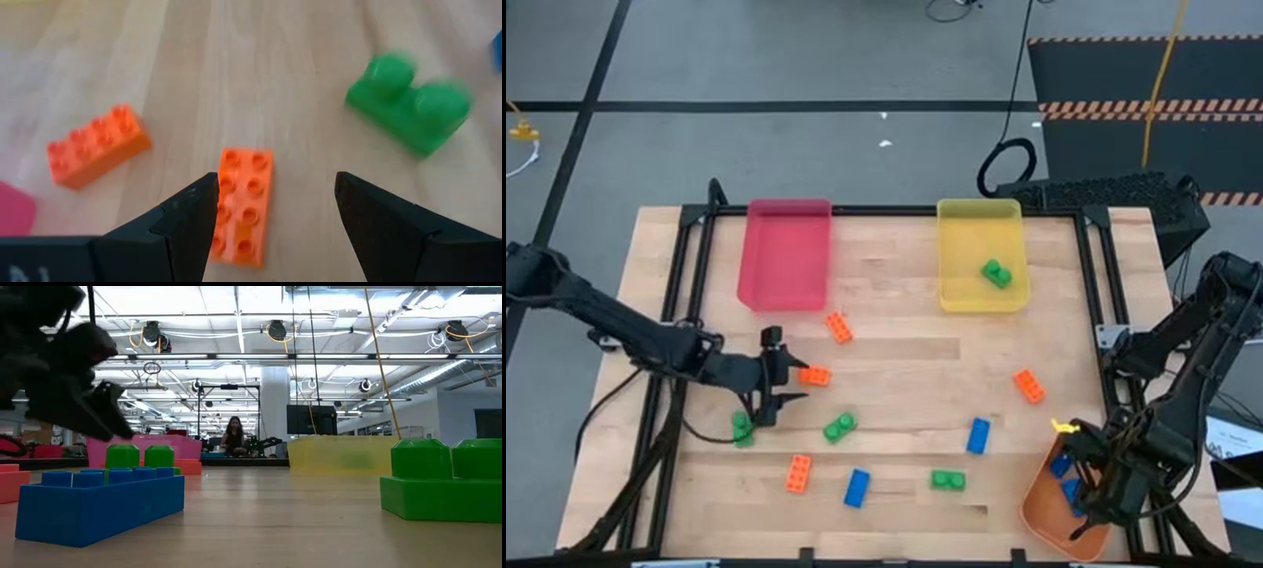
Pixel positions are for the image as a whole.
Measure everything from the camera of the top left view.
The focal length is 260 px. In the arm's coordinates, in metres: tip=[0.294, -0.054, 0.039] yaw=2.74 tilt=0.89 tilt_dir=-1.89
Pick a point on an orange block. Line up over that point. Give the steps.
Orange block: at (245, 205)
Spot straight below the gripper: (279, 218)
Error right in the picture ≈ -0.018 m
Error up in the picture ≈ 0.002 m
Picture right, in the arm's axes = (cos(yaw), sin(yaw)) = (cos(2.74), sin(2.74)) = (-0.920, 0.391)
Picture up, in the arm's axes = (-sin(yaw), cos(yaw)) = (-0.391, -0.920)
Move = error right × picture right + error up × picture up = -0.018 × (-0.920, 0.391) + 0.002 × (-0.391, -0.920) = (0.016, -0.009) m
Target = tip + move = (0.294, -0.054) + (0.016, -0.009) = (0.310, -0.063) m
Distance to move = √(0.016² + (-0.009)²) = 0.018 m
Lined up to begin with (within 0.02 m)? 0.018 < 0.02, so yes
